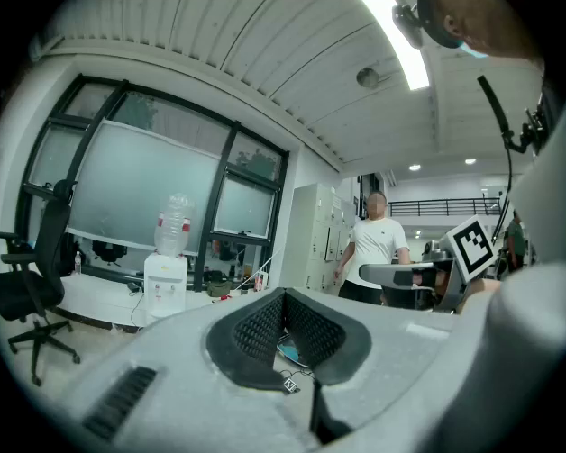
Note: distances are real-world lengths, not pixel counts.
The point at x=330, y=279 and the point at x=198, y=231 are 175 centimetres apart.
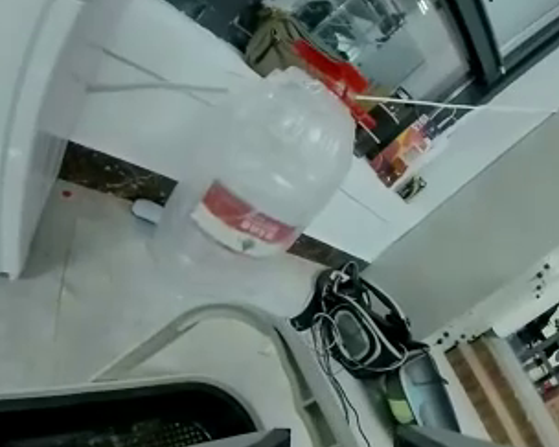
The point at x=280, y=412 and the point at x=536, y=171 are 113 centimetres apart.
